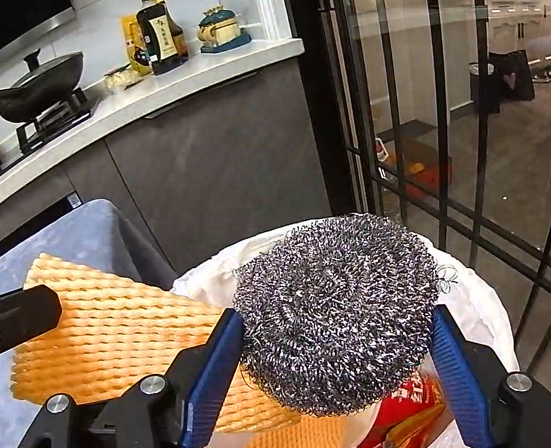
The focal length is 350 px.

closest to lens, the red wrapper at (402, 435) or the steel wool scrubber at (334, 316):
the steel wool scrubber
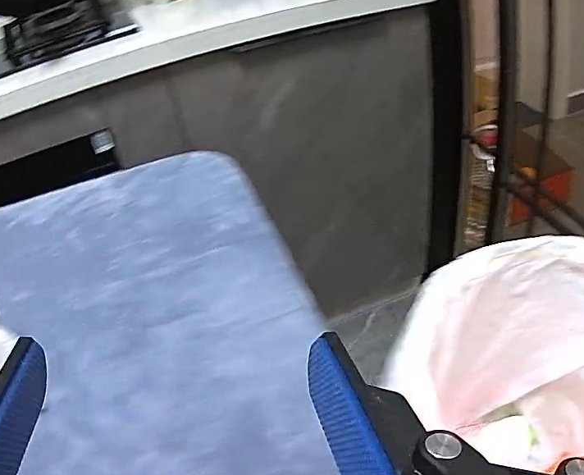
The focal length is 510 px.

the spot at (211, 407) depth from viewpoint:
0.297m
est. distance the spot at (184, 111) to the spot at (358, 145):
0.354m
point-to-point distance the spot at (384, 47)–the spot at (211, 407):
0.776m
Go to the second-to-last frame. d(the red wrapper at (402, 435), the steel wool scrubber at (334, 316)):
0.236m
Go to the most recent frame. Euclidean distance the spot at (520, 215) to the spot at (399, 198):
0.280m
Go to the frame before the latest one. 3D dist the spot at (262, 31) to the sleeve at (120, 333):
0.959m
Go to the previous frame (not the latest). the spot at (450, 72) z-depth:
0.476m
